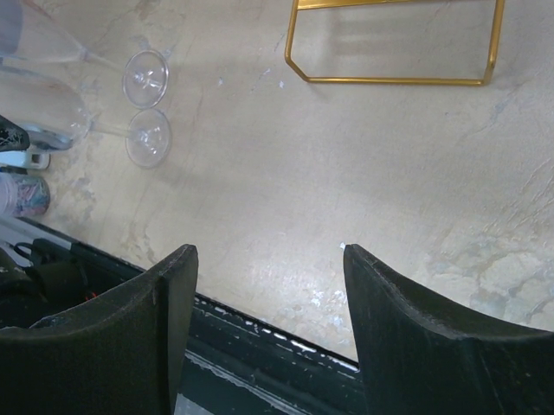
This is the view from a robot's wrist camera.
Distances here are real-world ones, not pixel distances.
Next, the distance between the point at (231, 131) and the point at (122, 204).
Answer: 0.174 metres.
Tell me how far into the scene the point at (472, 239) sits, measured from the camera.
Answer: 0.294 metres.
Tell me the distance between the point at (492, 91) and the point at (1, 262).
Answer: 0.481 metres.
Looking at this photo, would you say the point at (492, 91) is nearer to the camera than the point at (231, 131)? True or false?
Answer: True.
Using depth, how far is the point at (49, 266) from the point at (472, 239)?
Answer: 0.449 metres.
From the camera, how far is the point at (1, 262)?
Answer: 0.380 metres.
